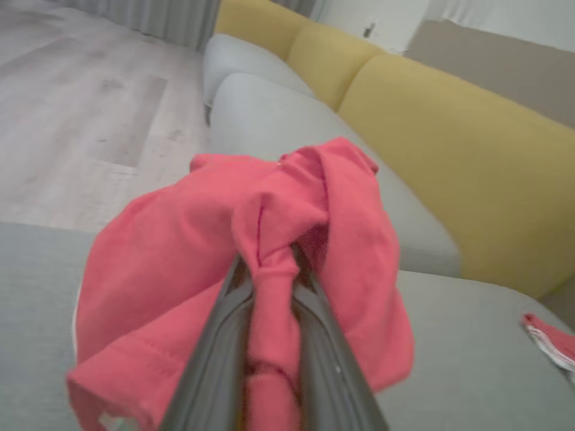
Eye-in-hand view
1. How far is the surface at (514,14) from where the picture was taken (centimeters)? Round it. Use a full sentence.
Relative to the camera, the surface at (514,14) sits at a depth of 141 centimeters.
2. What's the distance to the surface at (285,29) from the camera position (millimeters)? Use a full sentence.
Relative to the camera, the surface at (285,29) sits at a depth of 2420 millimeters.
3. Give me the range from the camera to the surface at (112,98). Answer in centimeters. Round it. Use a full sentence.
From the lens, the surface at (112,98) is about 143 centimeters away.
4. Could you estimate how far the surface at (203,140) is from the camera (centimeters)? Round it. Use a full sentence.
The surface at (203,140) sits 145 centimeters from the camera.
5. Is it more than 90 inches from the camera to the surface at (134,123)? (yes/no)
no
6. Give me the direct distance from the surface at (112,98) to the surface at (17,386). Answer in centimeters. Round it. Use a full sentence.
The 3D distance between the surface at (112,98) and the surface at (17,386) comes to 161 centimeters.
